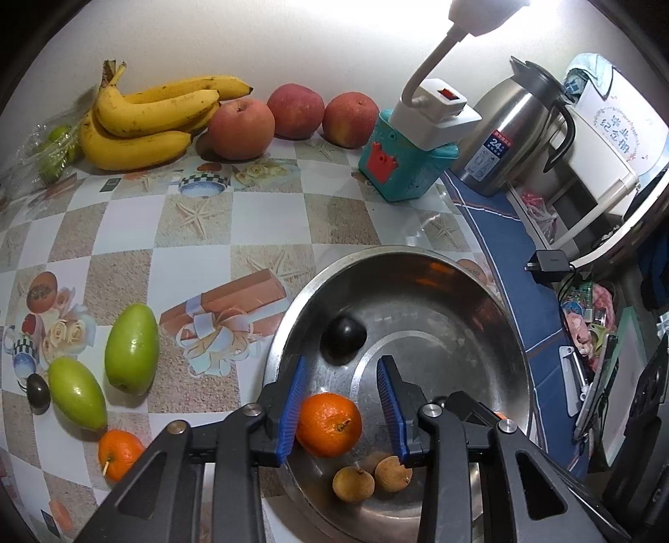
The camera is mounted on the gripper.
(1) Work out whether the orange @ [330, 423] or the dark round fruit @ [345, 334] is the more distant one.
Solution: the dark round fruit
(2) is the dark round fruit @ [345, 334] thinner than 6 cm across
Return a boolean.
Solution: true
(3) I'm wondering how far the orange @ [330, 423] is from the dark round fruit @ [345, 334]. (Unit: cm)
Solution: about 5.8 cm
